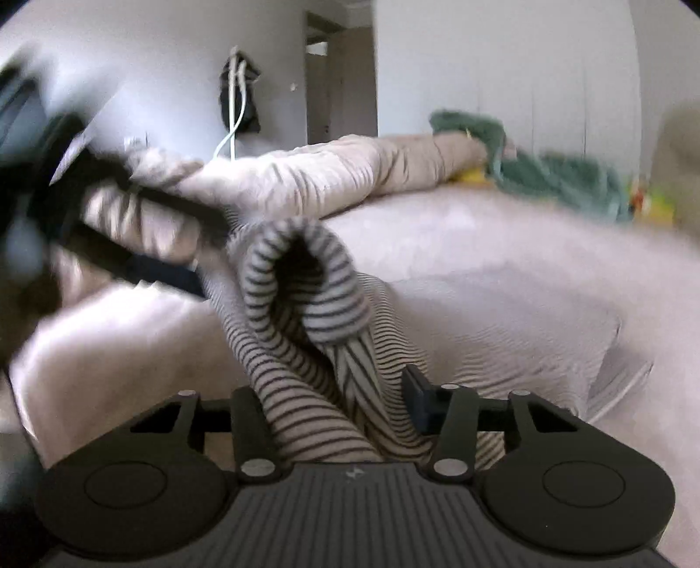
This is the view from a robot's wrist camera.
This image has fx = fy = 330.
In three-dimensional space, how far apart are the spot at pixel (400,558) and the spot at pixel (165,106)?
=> 266.0 centimeters
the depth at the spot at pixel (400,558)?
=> 3.8 centimeters
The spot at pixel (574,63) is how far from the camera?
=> 149.8 centimeters
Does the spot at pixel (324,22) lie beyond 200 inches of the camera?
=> no
